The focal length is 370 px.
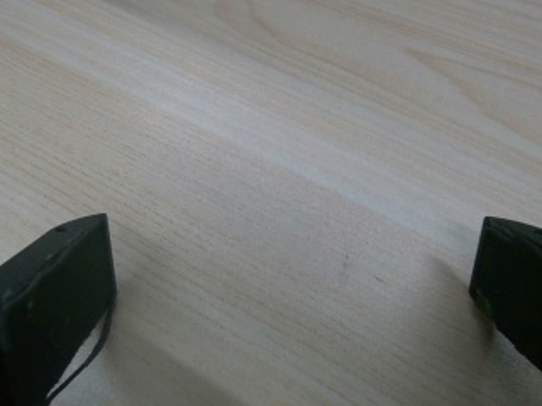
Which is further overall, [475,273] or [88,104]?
[88,104]

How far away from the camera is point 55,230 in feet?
0.232

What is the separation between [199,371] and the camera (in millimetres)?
87

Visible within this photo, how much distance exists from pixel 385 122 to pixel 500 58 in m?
0.057

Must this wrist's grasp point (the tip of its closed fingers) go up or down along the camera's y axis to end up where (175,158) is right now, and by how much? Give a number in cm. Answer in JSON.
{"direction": "up", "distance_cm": 2.1}

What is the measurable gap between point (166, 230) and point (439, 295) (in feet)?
0.248

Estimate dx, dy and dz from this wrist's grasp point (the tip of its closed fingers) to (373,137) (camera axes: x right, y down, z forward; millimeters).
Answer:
(28, -28, 8)

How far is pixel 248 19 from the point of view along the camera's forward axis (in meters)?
0.145

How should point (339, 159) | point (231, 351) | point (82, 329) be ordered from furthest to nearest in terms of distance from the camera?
point (339, 159) → point (231, 351) → point (82, 329)

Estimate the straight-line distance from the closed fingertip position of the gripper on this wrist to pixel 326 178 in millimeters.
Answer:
18

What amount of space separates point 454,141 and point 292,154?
0.175 ft

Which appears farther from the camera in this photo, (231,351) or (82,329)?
(231,351)

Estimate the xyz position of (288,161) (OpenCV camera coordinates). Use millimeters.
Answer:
(5, -13, 115)

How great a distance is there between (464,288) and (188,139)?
0.091 m

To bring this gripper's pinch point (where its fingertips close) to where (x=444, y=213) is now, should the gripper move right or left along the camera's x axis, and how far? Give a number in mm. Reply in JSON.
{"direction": "right", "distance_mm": 46}

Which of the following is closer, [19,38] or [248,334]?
[248,334]

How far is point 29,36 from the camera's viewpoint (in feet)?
0.454

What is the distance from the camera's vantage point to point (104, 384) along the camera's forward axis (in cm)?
8.5

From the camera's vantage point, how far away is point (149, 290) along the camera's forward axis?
96mm

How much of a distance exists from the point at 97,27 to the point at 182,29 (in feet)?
0.110

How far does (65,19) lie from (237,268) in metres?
0.125

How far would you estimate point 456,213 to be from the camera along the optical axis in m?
0.109

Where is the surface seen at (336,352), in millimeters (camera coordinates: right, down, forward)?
(16, 37, 90)

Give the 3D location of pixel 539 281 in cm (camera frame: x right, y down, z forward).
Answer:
(4.8, 1.4, 6.8)

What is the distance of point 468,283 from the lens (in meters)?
0.099

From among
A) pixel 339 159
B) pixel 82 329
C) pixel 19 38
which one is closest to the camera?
pixel 82 329

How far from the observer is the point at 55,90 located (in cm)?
12.6
